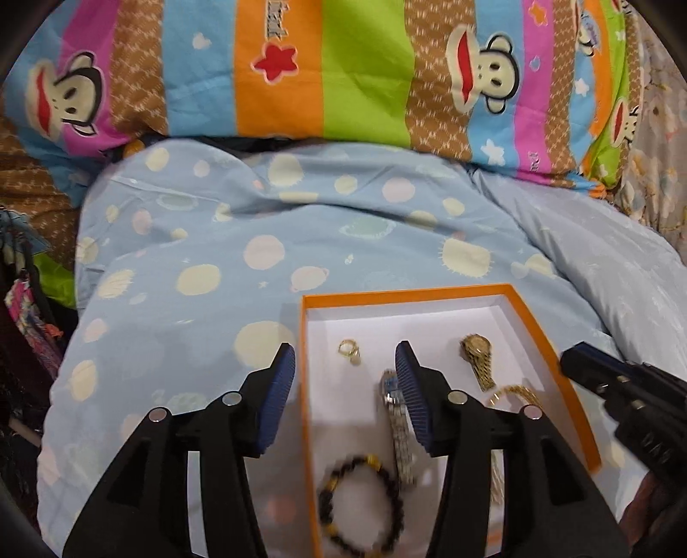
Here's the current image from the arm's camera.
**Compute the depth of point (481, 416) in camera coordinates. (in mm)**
65mm.

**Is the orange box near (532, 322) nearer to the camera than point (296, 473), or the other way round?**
Point (296, 473).

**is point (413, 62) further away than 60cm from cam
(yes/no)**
No.

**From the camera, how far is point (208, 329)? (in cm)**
20.9cm.

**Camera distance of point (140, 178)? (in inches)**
12.7in.

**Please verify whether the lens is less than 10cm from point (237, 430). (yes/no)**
Yes.

